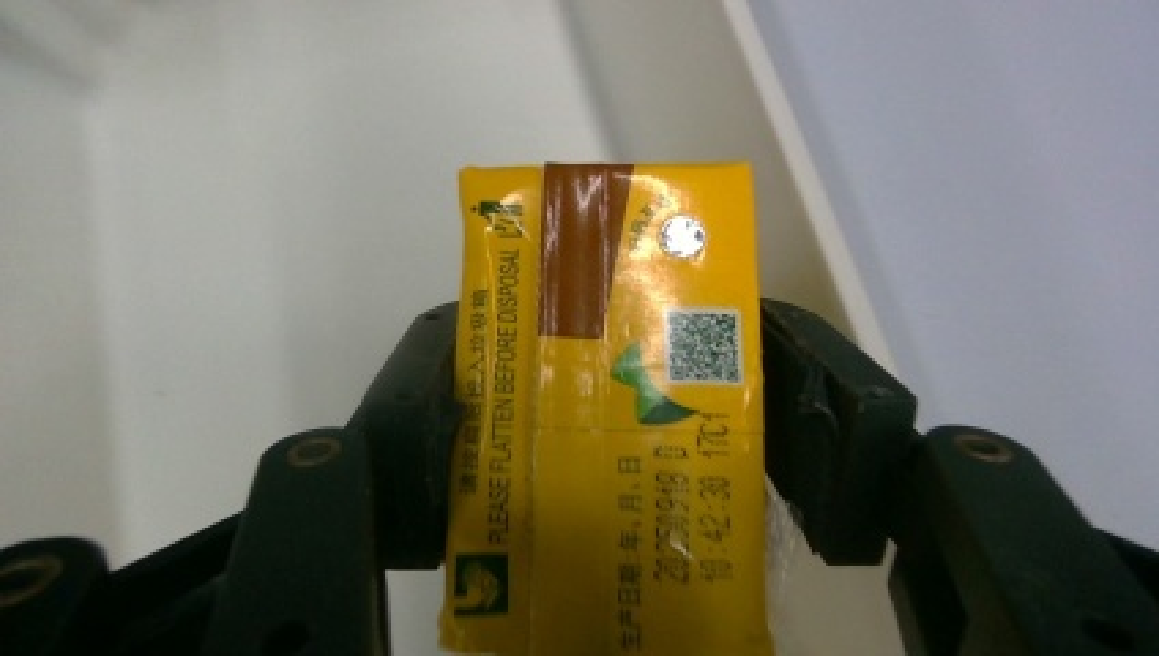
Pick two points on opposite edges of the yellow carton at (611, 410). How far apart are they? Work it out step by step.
Physical size ≈ 3.7 cm
Opposite edges: (468, 410), (761, 410)
Size in the image = 761 - 468 = 293 px
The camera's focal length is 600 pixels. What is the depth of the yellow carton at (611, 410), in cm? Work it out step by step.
Depth = focal length · physical size / size in the image = 600 · 3.7 / 293 = 7.6 cm
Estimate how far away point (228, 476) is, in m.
0.17
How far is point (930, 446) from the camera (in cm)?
6.8
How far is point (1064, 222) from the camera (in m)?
0.20
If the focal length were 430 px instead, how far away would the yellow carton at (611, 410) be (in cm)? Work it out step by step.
Depth = focal length · physical size / size in the image = 430 · 3.7 / 293 = 5.4 cm
